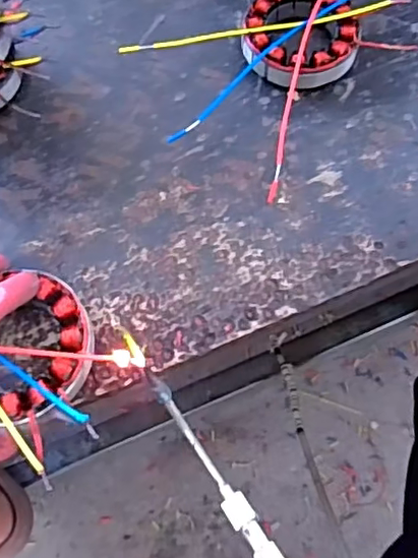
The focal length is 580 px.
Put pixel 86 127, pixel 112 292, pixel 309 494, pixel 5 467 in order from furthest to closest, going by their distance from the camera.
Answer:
pixel 309 494
pixel 5 467
pixel 86 127
pixel 112 292

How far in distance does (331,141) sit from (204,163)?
0.09 meters

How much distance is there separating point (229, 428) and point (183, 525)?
141 mm

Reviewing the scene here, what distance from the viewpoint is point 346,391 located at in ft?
2.96

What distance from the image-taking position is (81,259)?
38.5 cm

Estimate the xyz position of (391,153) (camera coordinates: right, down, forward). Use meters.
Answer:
(0.130, -0.090, 0.407)

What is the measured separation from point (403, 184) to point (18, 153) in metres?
0.28

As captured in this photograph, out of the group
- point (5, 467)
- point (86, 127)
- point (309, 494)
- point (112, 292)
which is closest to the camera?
point (112, 292)

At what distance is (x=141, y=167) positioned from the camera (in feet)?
1.34

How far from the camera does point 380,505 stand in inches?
33.76

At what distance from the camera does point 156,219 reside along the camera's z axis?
394 millimetres

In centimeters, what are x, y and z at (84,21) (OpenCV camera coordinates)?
(-10.3, -21.2, 45.0)

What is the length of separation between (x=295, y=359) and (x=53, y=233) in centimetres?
44.0

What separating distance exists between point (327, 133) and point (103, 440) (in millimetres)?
496

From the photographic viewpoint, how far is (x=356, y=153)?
16.04 inches

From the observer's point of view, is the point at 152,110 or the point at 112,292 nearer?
the point at 112,292

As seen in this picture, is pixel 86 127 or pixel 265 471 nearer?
pixel 86 127

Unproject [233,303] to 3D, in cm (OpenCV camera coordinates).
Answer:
(1.5, 1.4, 37.4)

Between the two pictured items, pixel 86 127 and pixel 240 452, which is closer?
pixel 86 127

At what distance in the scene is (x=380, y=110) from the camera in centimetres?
42.0

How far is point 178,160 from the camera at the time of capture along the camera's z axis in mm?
408

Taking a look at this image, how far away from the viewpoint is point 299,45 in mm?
396

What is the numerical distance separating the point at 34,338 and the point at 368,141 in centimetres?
26.6
